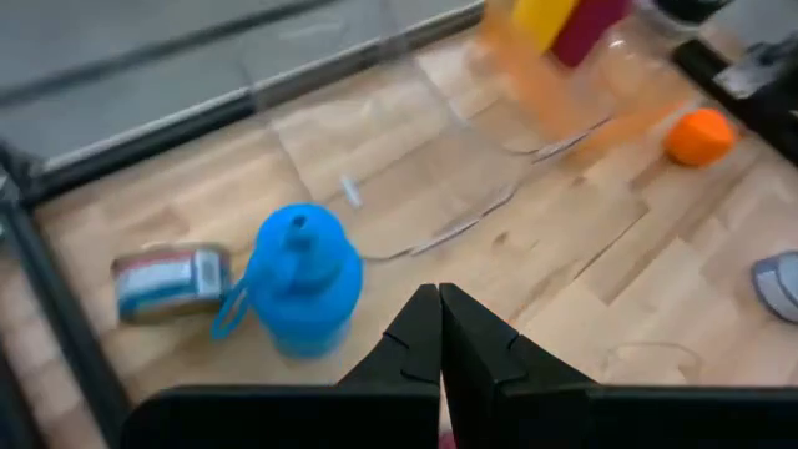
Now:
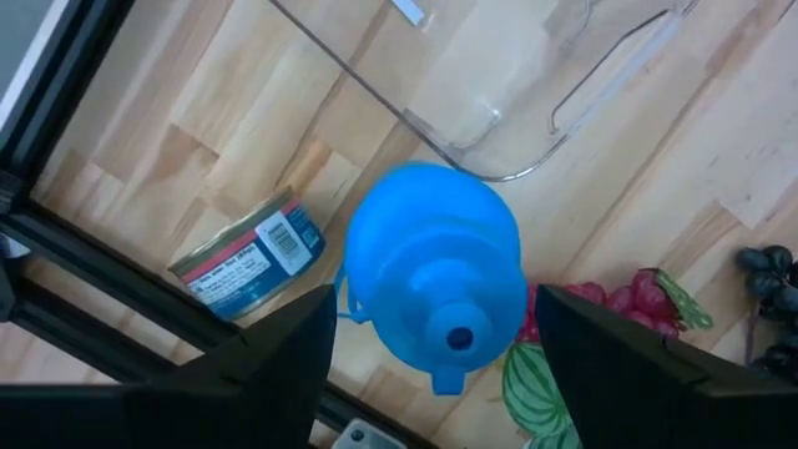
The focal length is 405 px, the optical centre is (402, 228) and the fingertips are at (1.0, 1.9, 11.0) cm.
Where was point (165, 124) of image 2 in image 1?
[165, 202]
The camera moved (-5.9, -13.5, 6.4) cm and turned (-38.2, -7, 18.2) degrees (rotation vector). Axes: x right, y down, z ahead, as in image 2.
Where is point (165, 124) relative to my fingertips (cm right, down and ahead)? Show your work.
Same point in image 1: (165, 202)
Lens distortion: small
With the camera's turn undone = (165, 202) rotated by (38.2, 7, -18.2) degrees = (139, -18)
Shift in y = -18 - 124 = -142 px
Pixels from centre = -18 - 228 = -246 px
Depth = (focal length * move down - pixels from centre * move ahead) / shift = (405 * (-13.5) - (-246) * 6.4) / (-142) = (-5467.5 - (-1574.4)) / (-142) = -3893.1 / (-142) = 27.4 cm
Right of the camera ≈ -16.2 cm
Down from the camera ≈ -7.2 cm
From the fingertips = (right, down, depth) - fingertips = (-16.2, -7.2, 27.4) - (1.0, 1.9, 11.0) = (-17.2, -9.1, 16.4) cm
Between the fingers? no
